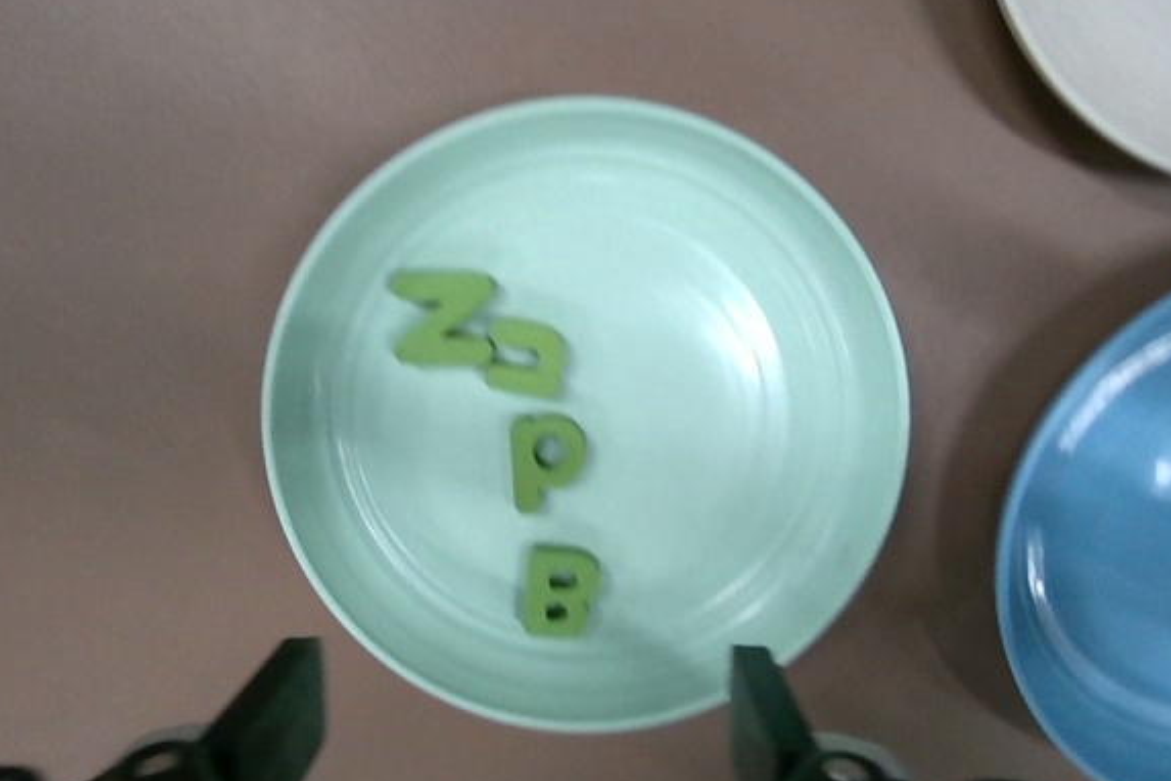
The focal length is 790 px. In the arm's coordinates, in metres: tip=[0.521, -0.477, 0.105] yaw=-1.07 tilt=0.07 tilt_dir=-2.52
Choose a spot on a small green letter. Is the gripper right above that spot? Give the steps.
Small green letter: pixel (563, 581)
Where the gripper would land: (543, 527)
Gap right in the picture ≈ 0.007 m
Gap up in the picture ≈ -0.019 m
Picture right, in the arm's axes = (cos(yaw), sin(yaw)) = (cos(-1.07), sin(-1.07)) = (0.480, -0.877)
Picture up, in the arm's axes = (-sin(yaw), cos(yaw)) = (0.877, 0.480)
Move = gap right * picture right + gap up * picture up = 0.007 * (0.480, -0.877) + (-0.019) * (0.877, 0.480) = (-0.013, -0.015) m
Target = tip + move = (0.521, -0.477) + (-0.013, -0.015) = (0.508, -0.492) m
Length of the move = sqrt((-0.013)^2 + (-0.015)^2) = 0.01985 m
Lined up (within 0.02 m)? 0.01985 < 0.02, so yes
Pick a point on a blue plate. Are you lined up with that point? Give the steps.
Blue plate: pixel (1112, 524)
Where the gripper would land: (543, 527)
Gap right in the picture ≈ 0.191 m
Gap up in the picture ≈ -0.002 m
Picture right, in the arm's axes = (cos(yaw), sin(yaw)) = (cos(-1.07), sin(-1.07)) = (0.480, -0.877)
Picture up, in the arm's axes = (-sin(yaw), cos(yaw)) = (0.877, 0.480)
Move = gap right * picture right + gap up * picture up = 0.191 * (0.480, -0.877) + (-0.002) * (0.877, 0.480) = (0.090, -0.168) m
Target = tip + move = (0.521, -0.477) + (0.090, -0.168) = (0.611, -0.645) m
Length of the move = sqrt(0.090^2 + (-0.168)^2) = 0.191 m
Lined up (within 0.02 m)? 0.191 >= 0.02, so no
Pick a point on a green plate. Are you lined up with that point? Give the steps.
Green plate: pixel (736, 393)
Where the gripper would land: (543, 527)
Gap right in the picture ≈ 0.064 m
Gap up in the picture ≈ 0.045 m
Picture right, in the arm's axes = (cos(yaw), sin(yaw)) = (cos(-1.07), sin(-1.07)) = (0.480, -0.877)
Picture up, in the arm's axes = (-sin(yaw), cos(yaw)) = (0.877, 0.480)
Move = gap right * picture right + gap up * picture up = 0.064 * (0.480, -0.877) + 0.045 * (0.877, 0.480) = (0.070, -0.035) m
Target = tip + move = (0.521, -0.477) + (0.070, -0.035) = (0.591, -0.512) m
Length of the move = sqrt(0.070^2 + (-0.035)^2) = 0.078 m
Lined up (within 0.02 m)? 0.078 >= 0.02, so no
